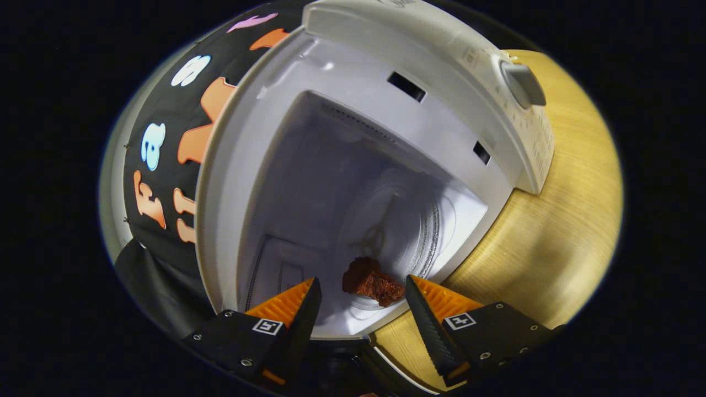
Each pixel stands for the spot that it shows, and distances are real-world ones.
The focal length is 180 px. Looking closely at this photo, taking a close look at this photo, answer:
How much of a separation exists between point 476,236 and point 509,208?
51mm

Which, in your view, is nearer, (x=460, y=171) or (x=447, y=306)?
(x=447, y=306)

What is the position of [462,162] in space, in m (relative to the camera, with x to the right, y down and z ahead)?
(0.066, -0.032, 0.099)

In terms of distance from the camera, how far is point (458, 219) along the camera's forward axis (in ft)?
0.48

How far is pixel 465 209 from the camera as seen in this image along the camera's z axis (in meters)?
0.14

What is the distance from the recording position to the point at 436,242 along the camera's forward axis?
16.1 centimetres

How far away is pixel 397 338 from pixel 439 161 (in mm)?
247

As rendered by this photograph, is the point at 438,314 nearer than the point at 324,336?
Yes

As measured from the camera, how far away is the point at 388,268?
19.9cm

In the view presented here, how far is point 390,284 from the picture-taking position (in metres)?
0.17

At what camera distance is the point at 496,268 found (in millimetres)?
123

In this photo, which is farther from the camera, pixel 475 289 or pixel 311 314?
pixel 475 289

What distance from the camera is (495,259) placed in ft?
0.42

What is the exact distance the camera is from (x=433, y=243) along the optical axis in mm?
163

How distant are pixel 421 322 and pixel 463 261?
0.11 m

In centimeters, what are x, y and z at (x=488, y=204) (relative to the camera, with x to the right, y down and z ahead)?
(10.9, -0.1, 12.3)

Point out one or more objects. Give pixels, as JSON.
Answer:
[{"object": "glass turntable", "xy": [408, 232]}, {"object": "wooden table", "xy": [557, 232]}, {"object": "open microwave", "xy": [386, 71]}, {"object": "food", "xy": [371, 282]}]

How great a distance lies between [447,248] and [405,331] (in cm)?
14.4
